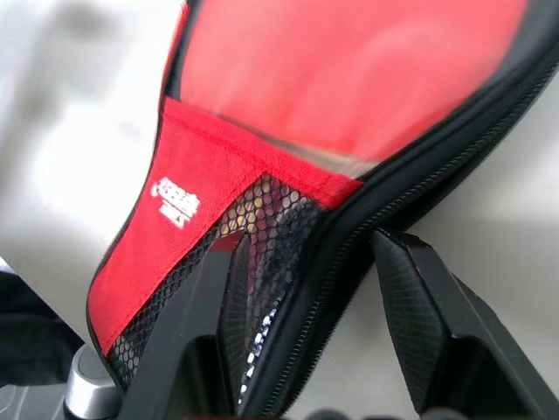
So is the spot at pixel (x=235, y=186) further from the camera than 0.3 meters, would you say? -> No
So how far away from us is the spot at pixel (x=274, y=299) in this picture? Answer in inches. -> Roughly 4.2 inches from the viewpoint.
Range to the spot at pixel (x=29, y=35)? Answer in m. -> Estimated at 0.337 meters.
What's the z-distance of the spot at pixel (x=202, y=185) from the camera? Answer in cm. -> I'd say 13.5 centimeters.
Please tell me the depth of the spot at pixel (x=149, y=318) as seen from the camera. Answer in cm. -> Roughly 14.7 centimeters.
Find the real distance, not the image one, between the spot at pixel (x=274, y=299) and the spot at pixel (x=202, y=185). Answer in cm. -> About 5.4 centimeters, straight-line.
